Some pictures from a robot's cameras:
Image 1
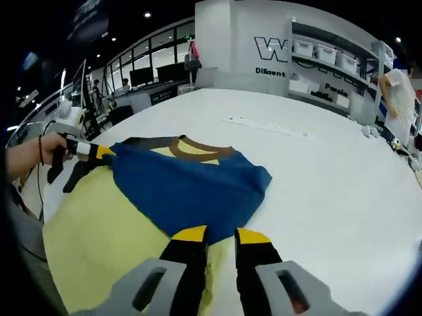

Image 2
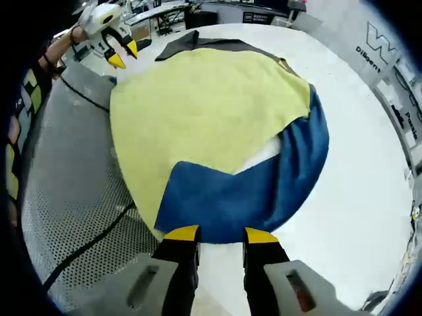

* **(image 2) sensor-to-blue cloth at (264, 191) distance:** 15.8 centimetres.
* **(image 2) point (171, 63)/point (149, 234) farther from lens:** Point (171, 63).
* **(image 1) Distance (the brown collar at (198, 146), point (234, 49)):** 250.7 centimetres.
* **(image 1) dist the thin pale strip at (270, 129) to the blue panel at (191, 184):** 27.8 centimetres.
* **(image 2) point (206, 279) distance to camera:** 12.7 centimetres.
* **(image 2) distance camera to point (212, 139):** 18.1 centimetres.
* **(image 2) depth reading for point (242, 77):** 22.6 centimetres.
